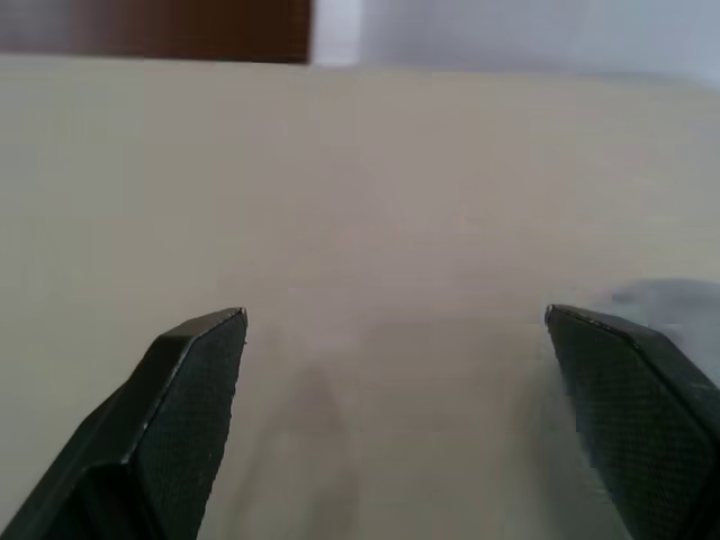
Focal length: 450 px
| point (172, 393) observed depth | 65 millimeters. |
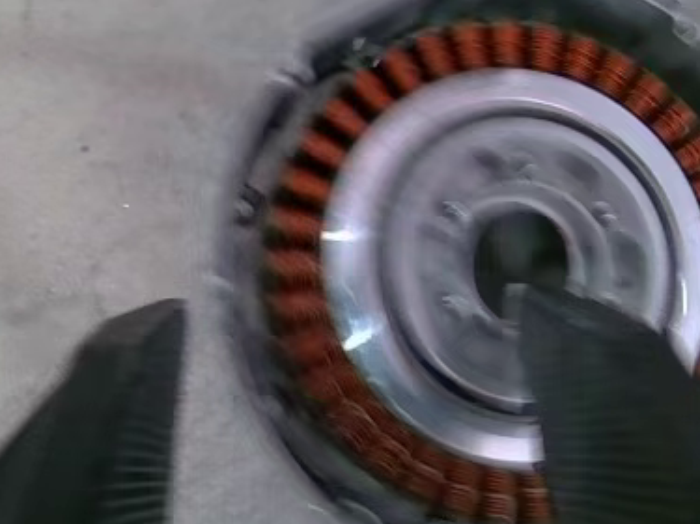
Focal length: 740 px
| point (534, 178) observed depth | 122 millimeters. |
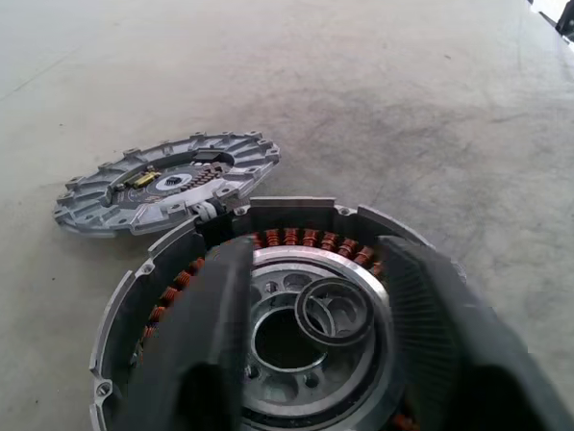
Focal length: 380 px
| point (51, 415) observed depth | 101 millimeters. |
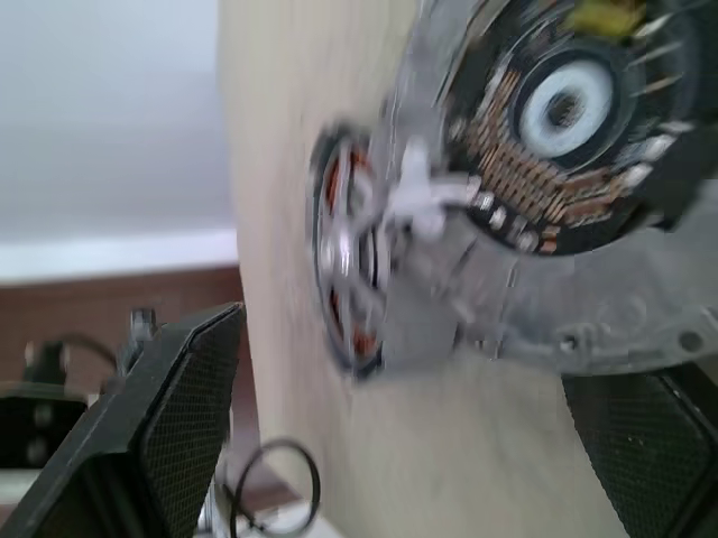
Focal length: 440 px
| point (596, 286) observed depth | 73 millimeters. |
